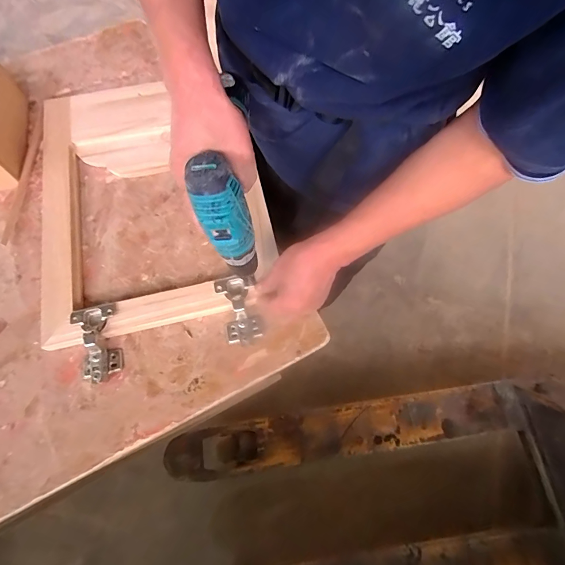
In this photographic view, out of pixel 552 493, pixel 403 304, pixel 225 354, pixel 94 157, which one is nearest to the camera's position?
pixel 225 354

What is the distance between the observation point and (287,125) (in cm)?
40.8

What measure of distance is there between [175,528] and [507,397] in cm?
112.1

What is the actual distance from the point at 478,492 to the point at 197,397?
109.9cm

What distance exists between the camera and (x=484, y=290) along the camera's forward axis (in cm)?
139.0

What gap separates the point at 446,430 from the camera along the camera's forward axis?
3.534 feet

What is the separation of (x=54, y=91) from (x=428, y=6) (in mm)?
735

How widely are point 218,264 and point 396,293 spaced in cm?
97.9

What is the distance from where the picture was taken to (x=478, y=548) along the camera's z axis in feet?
3.313

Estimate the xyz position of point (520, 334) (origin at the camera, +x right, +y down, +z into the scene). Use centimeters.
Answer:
(91.1, 19.9, 133.6)

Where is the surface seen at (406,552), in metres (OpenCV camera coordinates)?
(0.349, 0.760, 0.982)

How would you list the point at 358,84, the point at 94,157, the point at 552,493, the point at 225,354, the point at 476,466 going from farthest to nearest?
the point at 476,466 > the point at 552,493 > the point at 94,157 > the point at 225,354 > the point at 358,84

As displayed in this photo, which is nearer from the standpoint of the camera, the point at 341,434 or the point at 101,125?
the point at 101,125

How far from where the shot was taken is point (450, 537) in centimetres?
100.3

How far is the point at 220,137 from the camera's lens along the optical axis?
32.6 cm

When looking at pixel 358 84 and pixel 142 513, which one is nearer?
pixel 358 84

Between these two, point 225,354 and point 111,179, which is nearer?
point 225,354

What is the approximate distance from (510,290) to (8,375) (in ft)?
5.192

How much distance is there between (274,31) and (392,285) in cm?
119.2

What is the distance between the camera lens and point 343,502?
1.094 metres

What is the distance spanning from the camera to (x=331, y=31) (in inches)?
10.57

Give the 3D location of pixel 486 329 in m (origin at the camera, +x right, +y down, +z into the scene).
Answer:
(0.784, 0.180, 1.342)

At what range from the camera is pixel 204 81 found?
0.314 m
